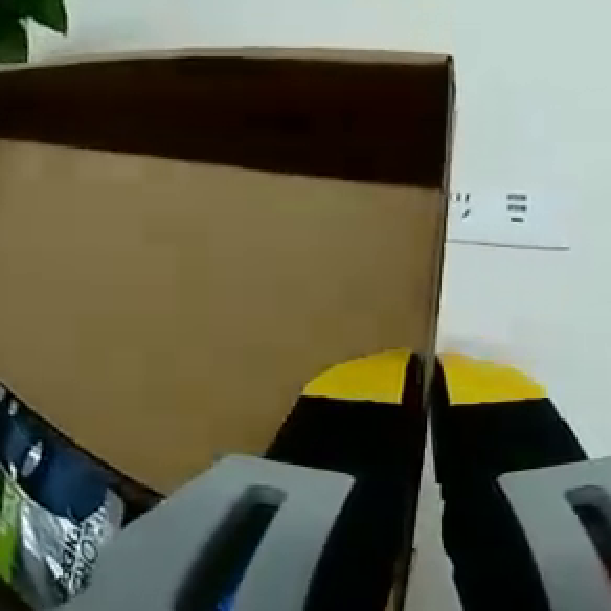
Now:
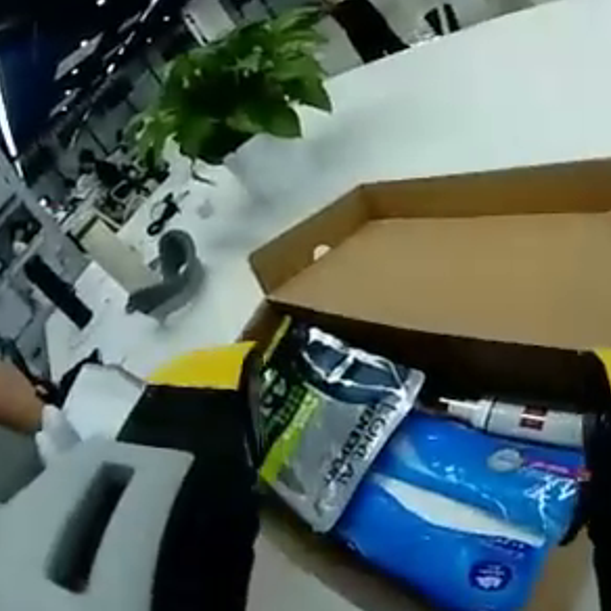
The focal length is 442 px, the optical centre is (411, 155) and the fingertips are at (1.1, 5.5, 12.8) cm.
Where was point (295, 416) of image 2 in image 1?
[3, 509]
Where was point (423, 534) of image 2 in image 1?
out of view
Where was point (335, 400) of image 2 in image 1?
[36, 503]
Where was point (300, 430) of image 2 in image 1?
[12, 528]
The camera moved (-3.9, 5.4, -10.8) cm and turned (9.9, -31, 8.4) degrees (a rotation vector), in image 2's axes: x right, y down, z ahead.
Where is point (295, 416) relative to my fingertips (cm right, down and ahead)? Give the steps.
Match in image 1: (3, 509)
Lens distortion: too large to triangulate
Estimated depth ≈ 25.4 cm
Right of the camera ≈ -7.8 cm
Down from the camera ≈ 17.7 cm
Offset = (right, down, depth) - fingertips = (-7.8, 17.7, 25.4) - (1.1, 5.5, 12.8) = (-8.9, 12.2, 12.6) cm
Would closing now pinch that exact spot? no
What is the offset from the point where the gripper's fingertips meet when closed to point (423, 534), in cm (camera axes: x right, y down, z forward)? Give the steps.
Match in image 1: out of view, so can't triangulate
Estimated depth ≈ 16.0 cm
Right of the camera ≈ 0.6 cm
Down from the camera ≈ 19.0 cm
Offset = (right, down, depth) - fingertips = (0.6, 19.0, 16.0) - (1.1, 5.5, 12.8) = (-0.5, 13.5, 3.2) cm
Would closing now pinch that exact spot? no
